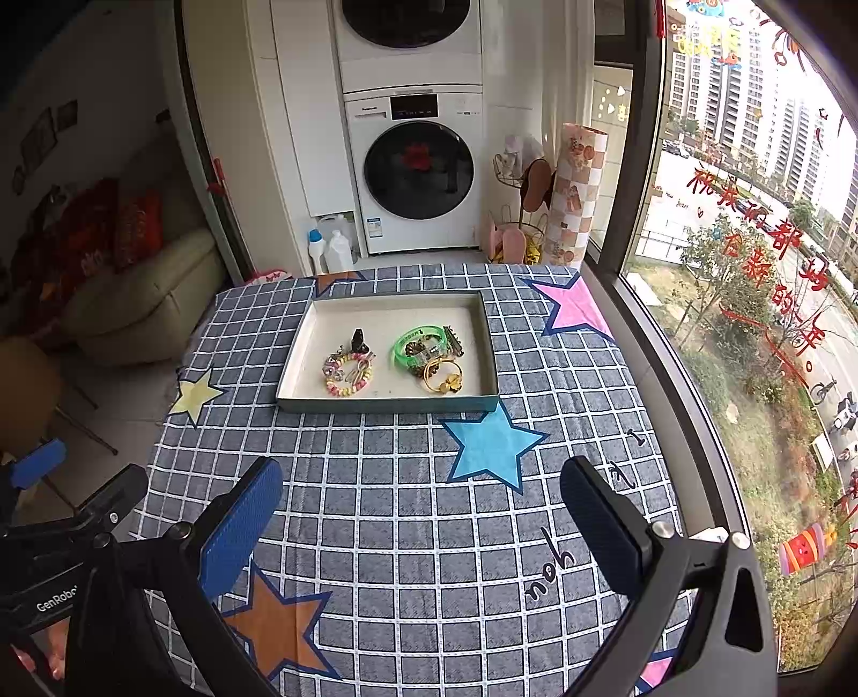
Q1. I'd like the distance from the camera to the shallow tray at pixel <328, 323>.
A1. It's about 54.8 cm away.

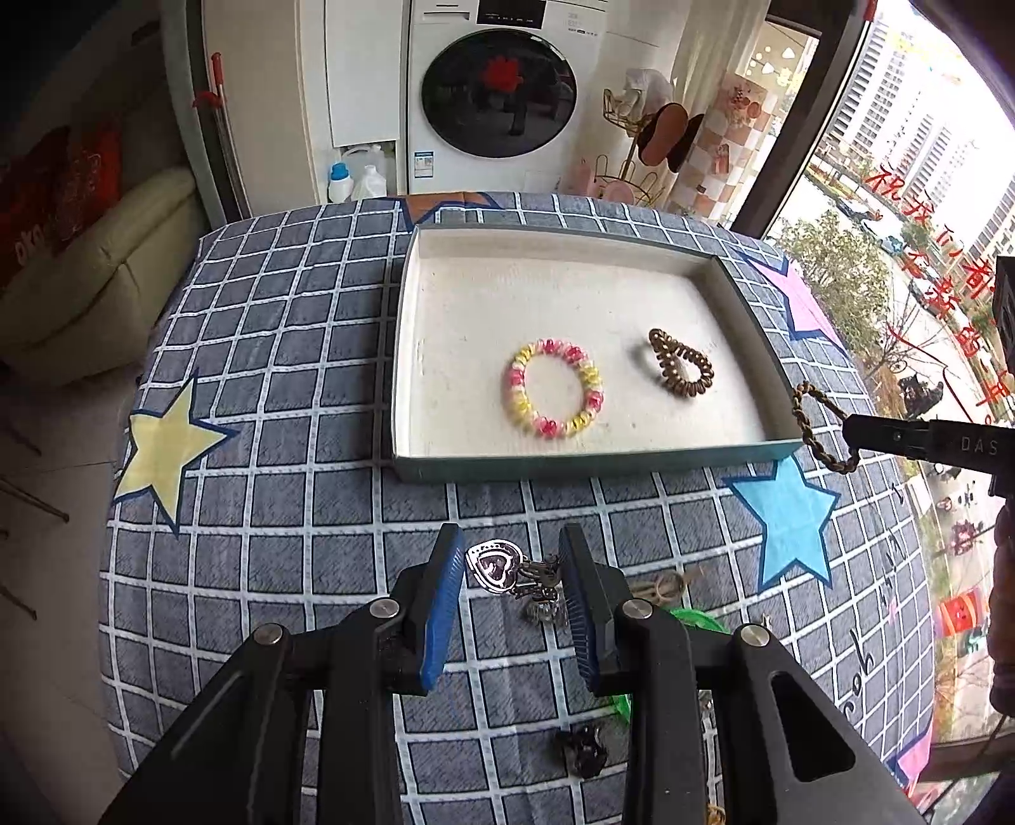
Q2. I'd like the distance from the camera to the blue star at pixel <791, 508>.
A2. It's about 24.3 cm away.

